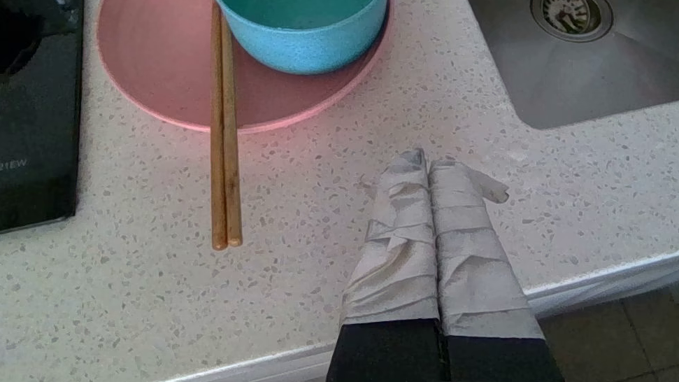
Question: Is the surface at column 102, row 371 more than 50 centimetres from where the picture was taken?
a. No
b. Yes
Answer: a

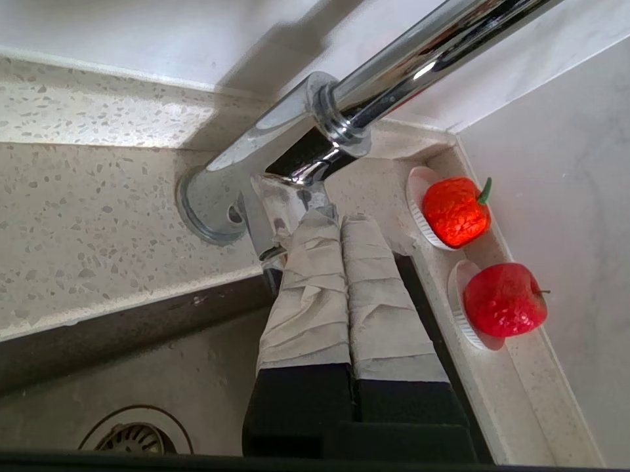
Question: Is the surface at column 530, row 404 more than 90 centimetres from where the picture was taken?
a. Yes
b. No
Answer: b

